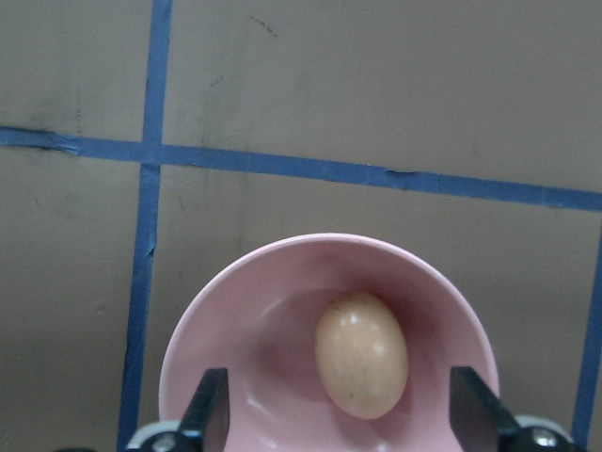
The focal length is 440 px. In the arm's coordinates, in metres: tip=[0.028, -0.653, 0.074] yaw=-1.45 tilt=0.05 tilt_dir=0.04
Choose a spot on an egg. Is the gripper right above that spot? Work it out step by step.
Egg: pixel (362, 354)
Going straight down, the gripper lands at: (331, 352)
Offset right in the image: about 0.014 m
Offset up in the image: about 0.000 m
Image right, in the arm's axes = (cos(yaw), sin(yaw)) = (cos(-1.45), sin(-1.45)) = (0.121, -0.993)
Image up, in the arm's axes = (-sin(yaw), cos(yaw)) = (0.993, 0.121)
Move = offset right * image right + offset up * image up = 0.014 * (0.121, -0.993) + 0.000 * (0.993, 0.121) = (0.002, -0.014) m
New position = tip + move = (0.028, -0.653) + (0.002, -0.014) = (0.030, -0.667) m
Length of the move = sqrt(0.002^2 + (-0.014)^2) = 0.014 m
Lined up (within 0.02 m)? 0.014 < 0.02, so yes
